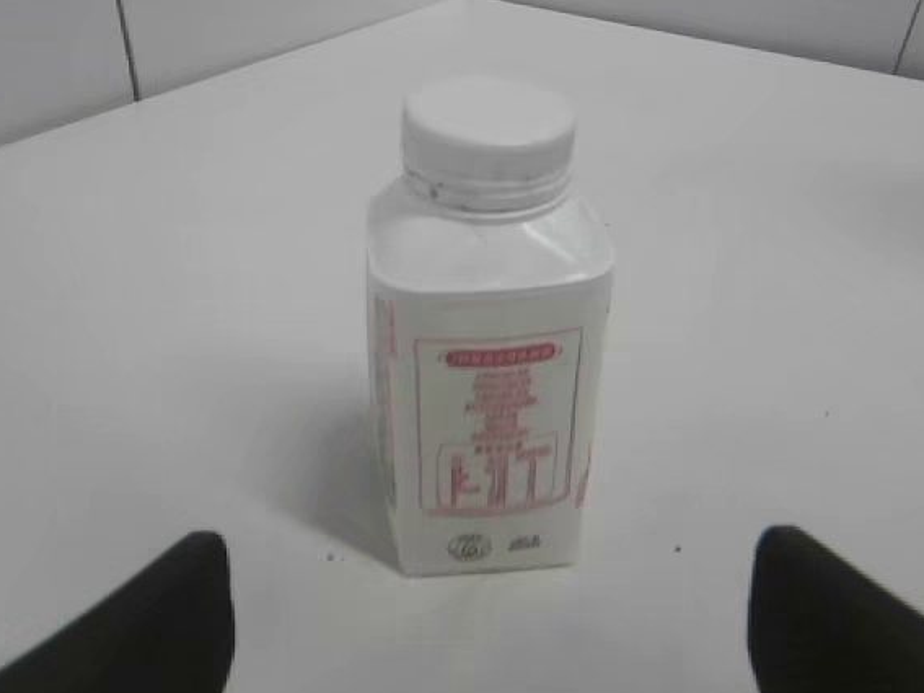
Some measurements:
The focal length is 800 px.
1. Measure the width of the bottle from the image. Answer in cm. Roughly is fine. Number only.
6
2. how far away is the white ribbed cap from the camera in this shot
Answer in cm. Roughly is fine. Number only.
18
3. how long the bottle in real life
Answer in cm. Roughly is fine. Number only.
14
